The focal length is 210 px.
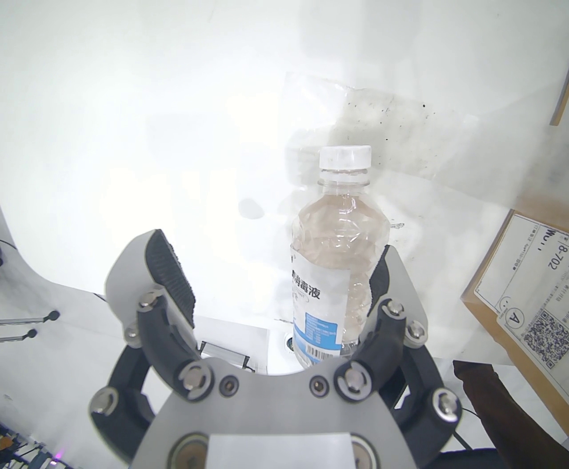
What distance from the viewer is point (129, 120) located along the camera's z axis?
162 mm

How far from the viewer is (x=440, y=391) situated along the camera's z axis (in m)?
0.064

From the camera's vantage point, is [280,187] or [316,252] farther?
[280,187]

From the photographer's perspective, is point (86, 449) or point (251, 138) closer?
point (251, 138)

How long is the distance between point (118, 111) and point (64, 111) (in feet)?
0.184

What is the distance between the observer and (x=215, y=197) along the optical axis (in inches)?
7.13

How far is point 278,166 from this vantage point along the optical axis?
0.163 m

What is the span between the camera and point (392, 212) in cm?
16.6

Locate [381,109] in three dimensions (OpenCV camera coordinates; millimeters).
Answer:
(70, -85, 137)

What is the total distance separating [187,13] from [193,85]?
4.3 centimetres

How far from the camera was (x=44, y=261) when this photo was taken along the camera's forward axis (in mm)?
245

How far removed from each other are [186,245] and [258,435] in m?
0.183

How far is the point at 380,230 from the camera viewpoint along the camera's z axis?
12.2cm

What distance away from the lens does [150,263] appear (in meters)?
0.096

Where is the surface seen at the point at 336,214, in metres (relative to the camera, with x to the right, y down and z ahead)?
(0.035, -0.013, 0.122)

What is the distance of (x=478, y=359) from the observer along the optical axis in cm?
22.6

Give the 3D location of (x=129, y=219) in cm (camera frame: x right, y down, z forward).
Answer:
(-14.3, -1.7, 20.2)

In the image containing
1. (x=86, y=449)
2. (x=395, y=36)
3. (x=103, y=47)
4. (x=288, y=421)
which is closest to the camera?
(x=288, y=421)

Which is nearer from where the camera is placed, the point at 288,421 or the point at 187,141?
the point at 288,421

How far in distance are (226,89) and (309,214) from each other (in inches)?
4.19

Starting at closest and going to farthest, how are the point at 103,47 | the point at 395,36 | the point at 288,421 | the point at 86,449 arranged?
the point at 288,421 < the point at 395,36 < the point at 103,47 < the point at 86,449

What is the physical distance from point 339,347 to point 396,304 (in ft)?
0.254

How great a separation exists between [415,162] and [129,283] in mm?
189
